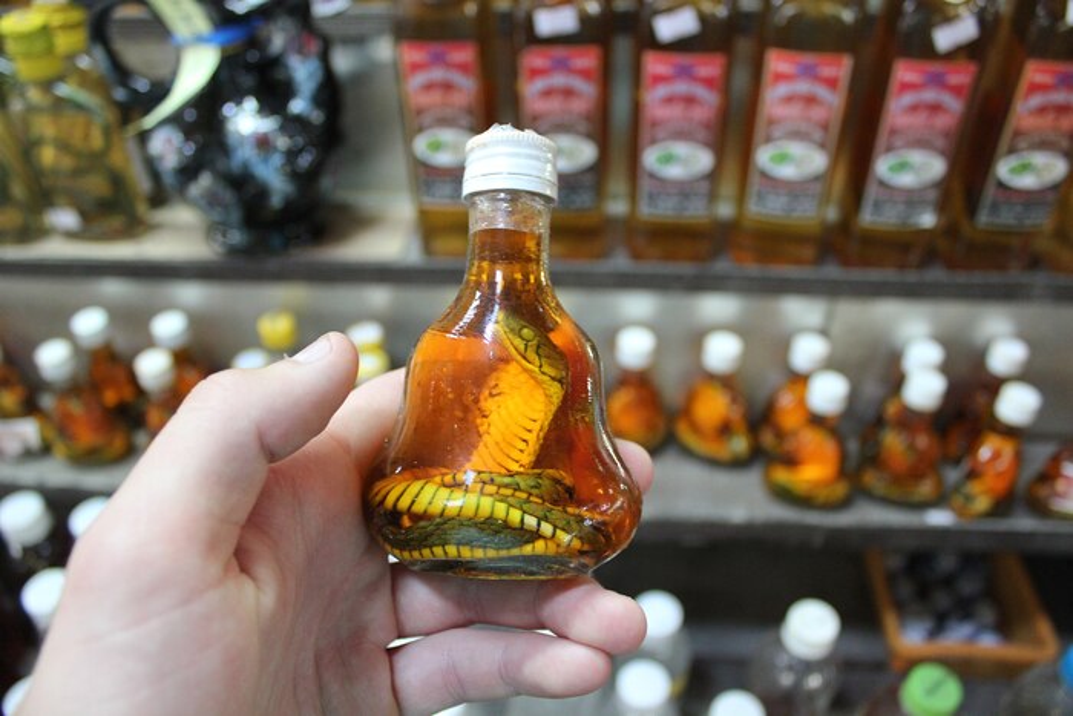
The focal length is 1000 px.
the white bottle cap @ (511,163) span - 2 cm
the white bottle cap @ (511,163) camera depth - 25 cm
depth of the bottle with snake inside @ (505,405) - 26 cm
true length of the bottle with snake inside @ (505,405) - 12 cm
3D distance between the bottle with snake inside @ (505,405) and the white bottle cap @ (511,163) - 6 cm
